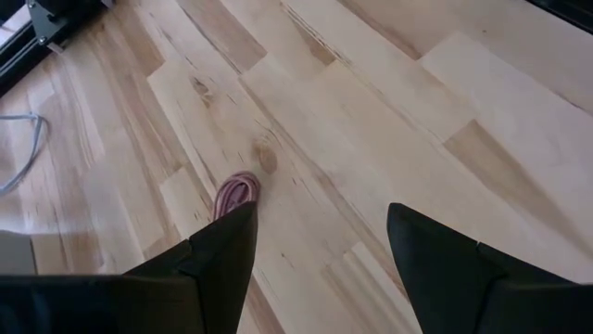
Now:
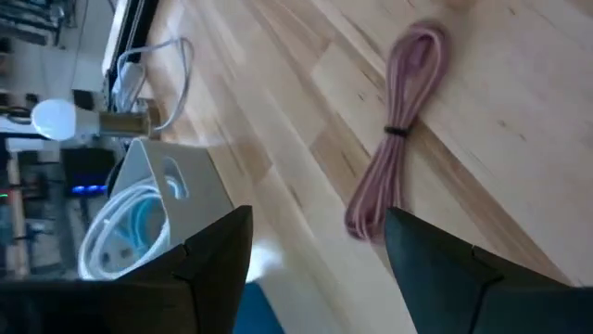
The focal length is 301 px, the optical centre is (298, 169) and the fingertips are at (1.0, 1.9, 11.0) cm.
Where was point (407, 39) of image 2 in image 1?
[232, 182]
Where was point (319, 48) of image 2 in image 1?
[171, 168]
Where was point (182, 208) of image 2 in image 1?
out of view
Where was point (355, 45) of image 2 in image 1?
[199, 175]
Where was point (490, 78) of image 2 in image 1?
[279, 221]
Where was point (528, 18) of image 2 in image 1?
[301, 188]
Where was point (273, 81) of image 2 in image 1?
[126, 183]
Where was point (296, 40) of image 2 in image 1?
[155, 155]
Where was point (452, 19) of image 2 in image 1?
[263, 175]
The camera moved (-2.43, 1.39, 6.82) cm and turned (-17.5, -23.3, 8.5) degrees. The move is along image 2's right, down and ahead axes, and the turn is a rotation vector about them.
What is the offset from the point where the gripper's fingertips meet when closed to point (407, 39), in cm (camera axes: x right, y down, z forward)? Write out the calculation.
In image 1: (232, 182)
Lens distortion: small
Corrected for the turn = (232, 182) rotated by (17.5, 23.3, -8.5) degrees = (352, 88)
Disparity in x = 352 − 407 = -55 px
Pixels from centre = 352 − 298 = 54 px
Depth = (focal length × move right − pixels from centre × move ahead) ÷ disparity = (301 × (-2.43) − 54 × 6.82) ÷ (-55) = (-731.43 − 368.28) ÷ (-55) = -1099.71 ÷ (-55) = 20.0 cm
Right of the camera = (x − centre x) × depth ÷ focal length = (407 − 298) × 20.0 ÷ 301 = 7.2 cm
Down from the camera = (y − centre y) × depth ÷ focal length = (39 − 169) × 20.0 ÷ 301 = -8.6 cm
From the fingertips = (right, down, depth) − fingertips = (7.2, -8.6, 20.0) − (1.0, 1.9, 11.0) = (6.2, -10.5, 9.0) cm
Between the fingers? no
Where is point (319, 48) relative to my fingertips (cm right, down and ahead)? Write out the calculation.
In image 1: (171, 168)
Lens distortion: small
Corrected for the turn = (171, 168) rotated by (17.5, 23.3, -8.5) degrees = (293, 86)
Disparity in y = 86 − 48 = 38 px
Pixels from centre = 86 − 169 = -83 px
Depth = (focal length × move down − pixels from centre × move ahead) ÷ disparity = (301 × 1.39 − (-83) × 6.82) ÷ 38 = (418.39 − (-566.06)) ÷ 38 = 984.45 ÷ 38 = 25.9 cm
Right of the camera = (x − centre x) × depth ÷ focal length = (319 − 298) × 25.9 ÷ 301 = 1.8 cm
Down from the camera = (y − centre y) × depth ÷ focal length = (48 − 169) × 25.9 ÷ 301 = -10.4 cm
From the fingertips = (right, down, depth) − fingertips = (1.8, -10.4, 25.9) − (1.0, 1.9, 11.0) = (0.8, -12.3, 14.9) cm
Between the fingers? no
